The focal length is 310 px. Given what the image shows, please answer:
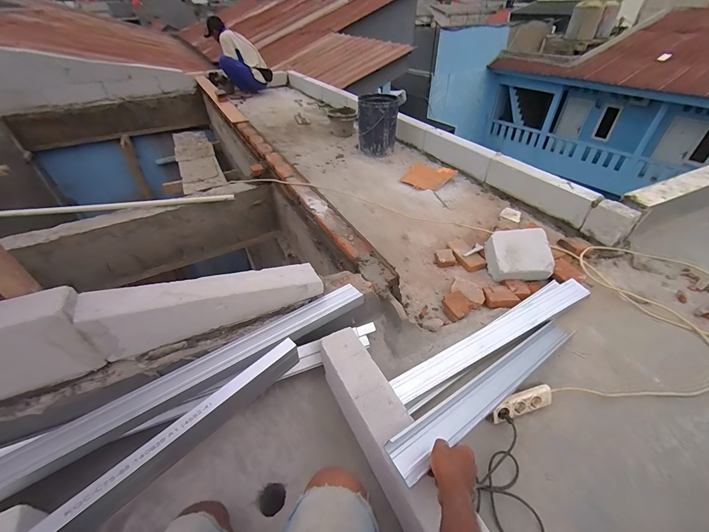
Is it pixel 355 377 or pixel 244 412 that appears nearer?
pixel 355 377

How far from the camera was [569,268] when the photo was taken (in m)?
1.241

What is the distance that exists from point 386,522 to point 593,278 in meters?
1.167

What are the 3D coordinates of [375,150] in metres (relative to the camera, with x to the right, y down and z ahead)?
(0.150, -0.827, 2.192)

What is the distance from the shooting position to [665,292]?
1197mm

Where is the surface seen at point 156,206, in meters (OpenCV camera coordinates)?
(-1.129, -0.343, 1.757)

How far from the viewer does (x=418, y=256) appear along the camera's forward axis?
54.25 inches

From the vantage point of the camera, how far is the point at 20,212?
1.620m

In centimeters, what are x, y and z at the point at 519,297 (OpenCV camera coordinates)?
(61.6, 11.6, 115.1)

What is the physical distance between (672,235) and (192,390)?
80.96 inches

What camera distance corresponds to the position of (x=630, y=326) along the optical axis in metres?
1.079

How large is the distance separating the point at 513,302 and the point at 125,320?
1.200 metres

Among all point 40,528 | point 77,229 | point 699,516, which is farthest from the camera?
point 77,229

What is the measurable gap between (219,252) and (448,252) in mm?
1543

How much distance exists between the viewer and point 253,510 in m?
0.722

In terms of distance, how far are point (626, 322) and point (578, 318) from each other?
148 mm

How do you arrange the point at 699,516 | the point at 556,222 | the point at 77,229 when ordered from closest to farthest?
1. the point at 699,516
2. the point at 556,222
3. the point at 77,229

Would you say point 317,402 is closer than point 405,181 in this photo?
Yes

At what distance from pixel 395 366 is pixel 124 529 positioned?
29.66 inches

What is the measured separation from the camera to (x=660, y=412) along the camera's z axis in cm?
85.0

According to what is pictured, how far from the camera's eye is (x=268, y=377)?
72.0 centimetres

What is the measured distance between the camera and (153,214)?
1.763 m
